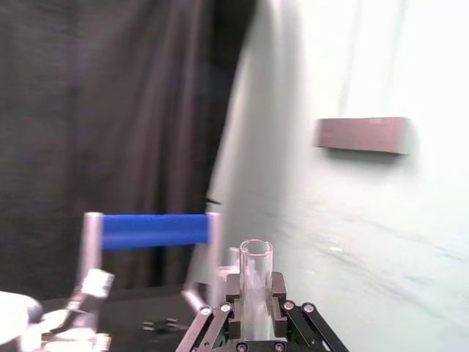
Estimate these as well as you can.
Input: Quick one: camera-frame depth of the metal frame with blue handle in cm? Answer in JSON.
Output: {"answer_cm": 57.5}
